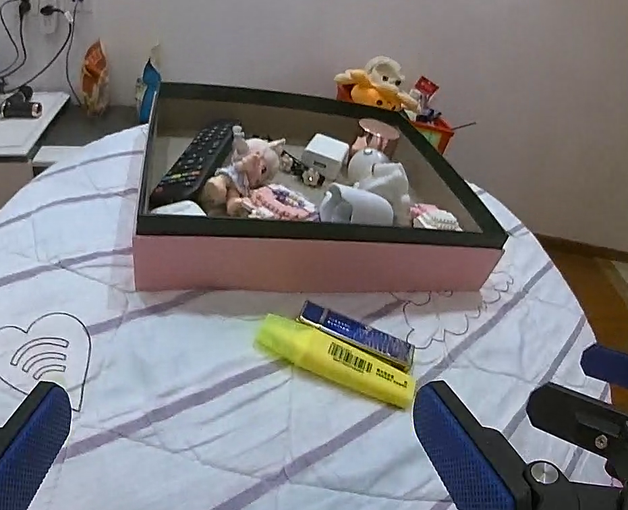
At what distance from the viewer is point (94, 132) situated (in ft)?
3.178

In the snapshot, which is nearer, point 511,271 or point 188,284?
point 188,284

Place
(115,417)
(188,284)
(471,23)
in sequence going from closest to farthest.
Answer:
1. (115,417)
2. (188,284)
3. (471,23)

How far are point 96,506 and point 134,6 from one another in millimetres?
1218

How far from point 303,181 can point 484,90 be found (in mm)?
1285

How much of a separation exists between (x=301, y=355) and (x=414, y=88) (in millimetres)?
1284

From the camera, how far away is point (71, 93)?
1.062 meters

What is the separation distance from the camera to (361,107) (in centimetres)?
45.8

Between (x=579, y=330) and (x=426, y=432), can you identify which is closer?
(x=426, y=432)

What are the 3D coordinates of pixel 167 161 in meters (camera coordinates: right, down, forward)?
(-0.135, -0.089, 0.367)

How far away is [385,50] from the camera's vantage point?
1.213 metres

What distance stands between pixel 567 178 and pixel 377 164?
185.3 centimetres

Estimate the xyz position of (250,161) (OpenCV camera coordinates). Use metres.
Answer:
(-0.048, -0.073, 0.317)

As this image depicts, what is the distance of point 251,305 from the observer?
0.877ft

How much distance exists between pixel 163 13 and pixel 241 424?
1.169 metres

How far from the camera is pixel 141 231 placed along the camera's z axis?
8.83 inches

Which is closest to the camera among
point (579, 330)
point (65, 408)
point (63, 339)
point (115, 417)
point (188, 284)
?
point (65, 408)

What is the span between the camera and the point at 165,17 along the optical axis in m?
0.999

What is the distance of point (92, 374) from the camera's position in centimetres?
19.4

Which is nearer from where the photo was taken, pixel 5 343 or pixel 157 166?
pixel 5 343

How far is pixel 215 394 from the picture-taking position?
8.30 inches

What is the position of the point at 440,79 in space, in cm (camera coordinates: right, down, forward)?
(46.0, -60.0, 131.2)

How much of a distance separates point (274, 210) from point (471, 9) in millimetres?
1291
